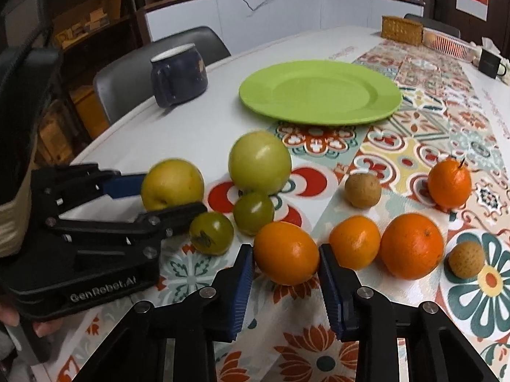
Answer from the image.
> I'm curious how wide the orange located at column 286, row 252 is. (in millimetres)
It's about 35 millimetres across.
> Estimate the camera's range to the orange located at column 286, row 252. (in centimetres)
The camera is 10.2 centimetres from the orange located at column 286, row 252.
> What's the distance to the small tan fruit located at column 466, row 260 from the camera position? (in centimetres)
Estimated at 10.4 centimetres.
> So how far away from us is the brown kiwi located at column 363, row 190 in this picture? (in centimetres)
Depth: 14.6 centimetres.
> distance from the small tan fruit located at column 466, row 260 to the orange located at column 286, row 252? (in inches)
Estimated: 4.6 inches.
